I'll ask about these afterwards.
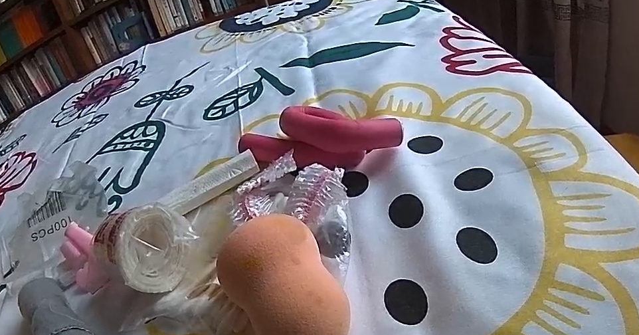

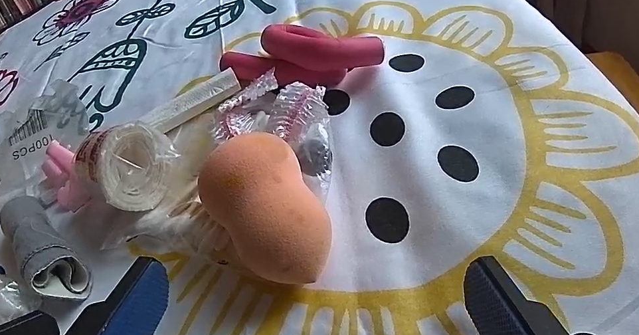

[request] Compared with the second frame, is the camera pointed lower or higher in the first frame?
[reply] higher
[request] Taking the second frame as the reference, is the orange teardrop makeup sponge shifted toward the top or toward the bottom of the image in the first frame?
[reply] toward the bottom
